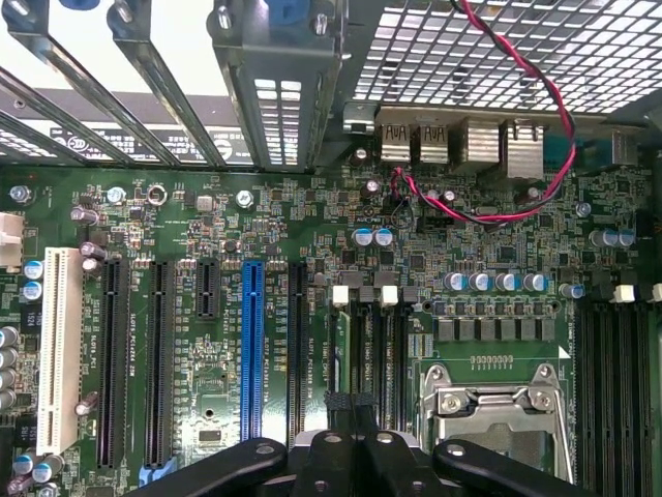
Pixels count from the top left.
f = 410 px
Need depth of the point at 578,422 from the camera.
~20.2 cm

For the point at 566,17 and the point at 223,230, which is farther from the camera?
The point at 223,230

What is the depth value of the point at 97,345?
~18.3 cm

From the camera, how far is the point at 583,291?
~20.4 cm

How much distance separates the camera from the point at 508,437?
~19.6 cm

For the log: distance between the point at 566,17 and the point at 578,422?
~18.6 cm

